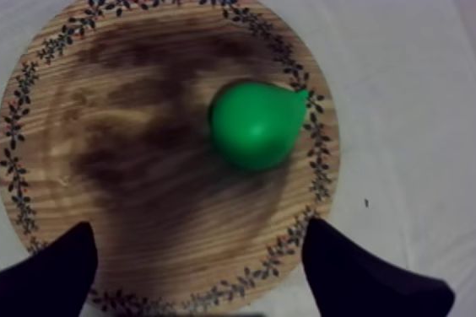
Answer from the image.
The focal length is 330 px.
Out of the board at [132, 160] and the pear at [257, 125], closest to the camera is the pear.
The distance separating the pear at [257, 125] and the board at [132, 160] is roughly 4 inches.
